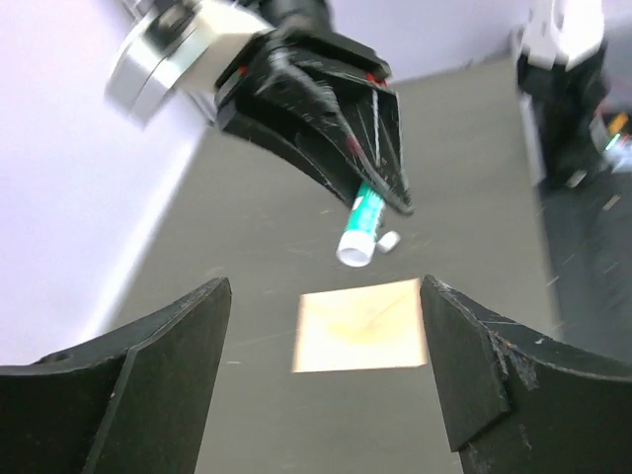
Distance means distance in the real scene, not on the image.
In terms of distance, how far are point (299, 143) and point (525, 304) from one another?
0.336 metres

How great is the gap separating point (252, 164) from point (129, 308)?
0.378m

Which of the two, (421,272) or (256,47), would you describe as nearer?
(256,47)

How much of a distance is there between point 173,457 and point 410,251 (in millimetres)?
469

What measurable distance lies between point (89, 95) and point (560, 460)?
0.870 metres

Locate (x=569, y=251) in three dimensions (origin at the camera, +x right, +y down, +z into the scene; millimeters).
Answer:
(286, 16, 440)

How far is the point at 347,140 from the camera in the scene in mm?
220

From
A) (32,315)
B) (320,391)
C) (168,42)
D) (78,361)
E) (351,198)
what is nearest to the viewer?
(78,361)

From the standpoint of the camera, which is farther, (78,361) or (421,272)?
(421,272)

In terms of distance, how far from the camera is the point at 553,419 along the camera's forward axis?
0.216ft

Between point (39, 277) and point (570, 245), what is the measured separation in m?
0.767

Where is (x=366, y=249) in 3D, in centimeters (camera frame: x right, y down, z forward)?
(2.6, 0.7, 21.7)

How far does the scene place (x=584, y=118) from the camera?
47.8 cm

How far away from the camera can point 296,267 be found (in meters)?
0.606

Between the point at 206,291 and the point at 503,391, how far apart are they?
0.084 metres

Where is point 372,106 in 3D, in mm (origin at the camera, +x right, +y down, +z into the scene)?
(32, -81, 237)

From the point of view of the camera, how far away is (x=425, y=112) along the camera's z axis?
27.09 inches

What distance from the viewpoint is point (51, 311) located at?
2.068ft

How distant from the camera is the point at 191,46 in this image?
173 mm

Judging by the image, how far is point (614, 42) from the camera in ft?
1.963

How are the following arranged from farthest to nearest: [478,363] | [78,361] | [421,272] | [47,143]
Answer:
[47,143]
[421,272]
[478,363]
[78,361]

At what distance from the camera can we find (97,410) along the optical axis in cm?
6.5

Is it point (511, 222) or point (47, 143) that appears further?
point (47, 143)
